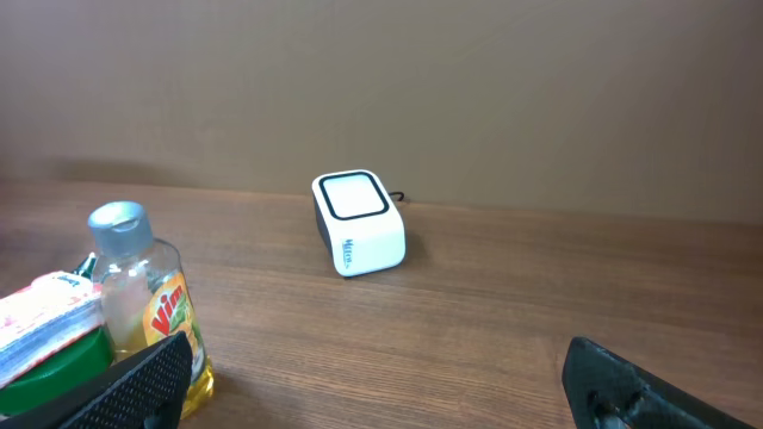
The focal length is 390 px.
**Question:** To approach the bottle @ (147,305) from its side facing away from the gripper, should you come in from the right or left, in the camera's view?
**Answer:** left

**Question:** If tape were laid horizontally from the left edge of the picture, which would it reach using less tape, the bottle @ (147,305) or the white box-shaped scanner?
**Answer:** the bottle

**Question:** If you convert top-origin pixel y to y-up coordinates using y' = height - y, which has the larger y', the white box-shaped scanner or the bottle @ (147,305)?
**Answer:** the white box-shaped scanner

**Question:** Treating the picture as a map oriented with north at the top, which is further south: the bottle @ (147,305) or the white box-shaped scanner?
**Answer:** the bottle

